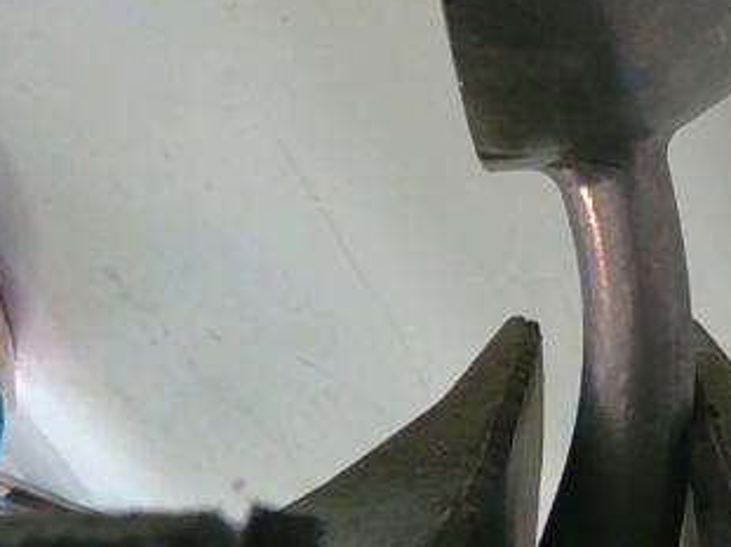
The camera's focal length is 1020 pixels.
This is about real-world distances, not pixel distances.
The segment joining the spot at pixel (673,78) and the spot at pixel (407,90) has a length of 0.194 m.
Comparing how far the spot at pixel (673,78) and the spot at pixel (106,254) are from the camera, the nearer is the spot at pixel (673,78).
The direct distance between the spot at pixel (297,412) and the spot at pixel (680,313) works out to 0.379 m.
